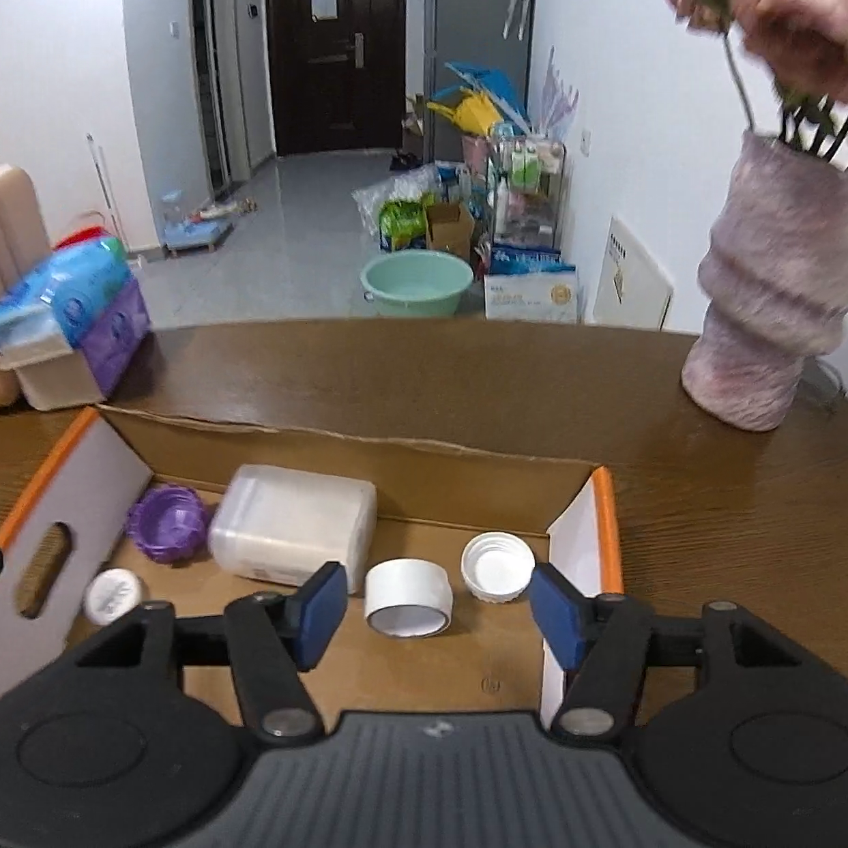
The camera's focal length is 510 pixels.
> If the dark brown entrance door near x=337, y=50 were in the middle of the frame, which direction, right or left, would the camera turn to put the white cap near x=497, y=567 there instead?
right
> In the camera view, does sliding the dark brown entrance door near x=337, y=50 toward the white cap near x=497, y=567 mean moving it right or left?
right
